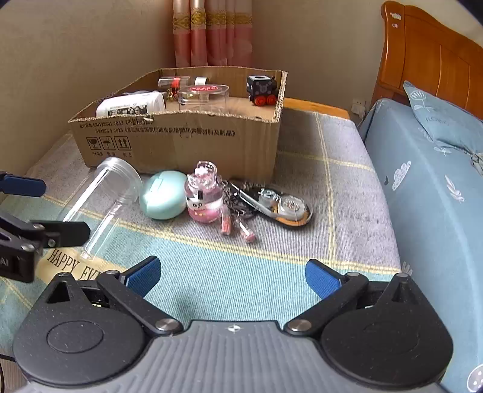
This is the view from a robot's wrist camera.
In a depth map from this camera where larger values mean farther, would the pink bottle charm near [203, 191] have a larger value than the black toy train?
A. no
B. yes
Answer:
A
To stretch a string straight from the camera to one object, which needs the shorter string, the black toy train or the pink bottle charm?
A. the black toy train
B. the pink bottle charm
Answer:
B
